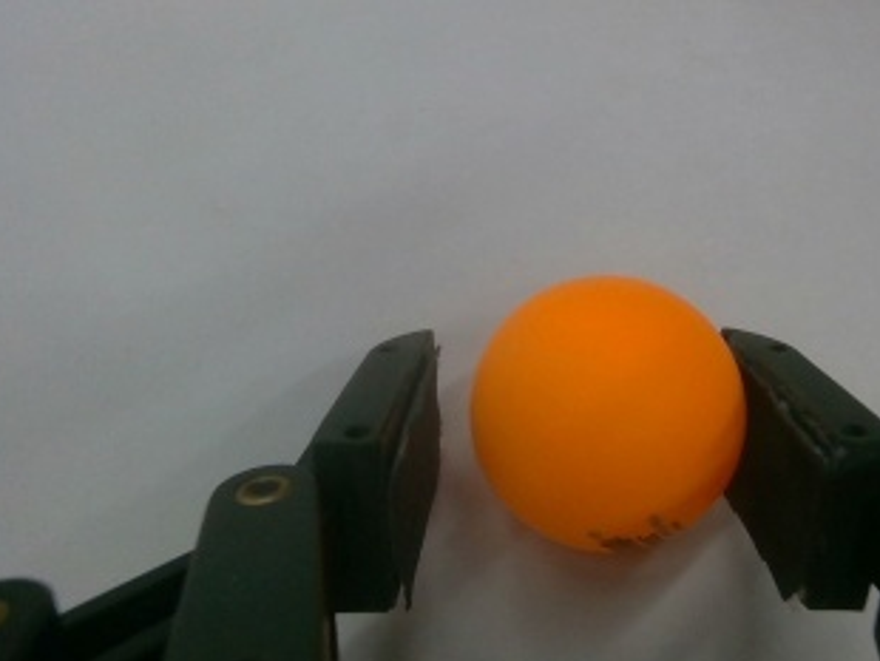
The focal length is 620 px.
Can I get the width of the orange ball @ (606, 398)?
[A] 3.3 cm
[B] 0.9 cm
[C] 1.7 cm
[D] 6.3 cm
[A]
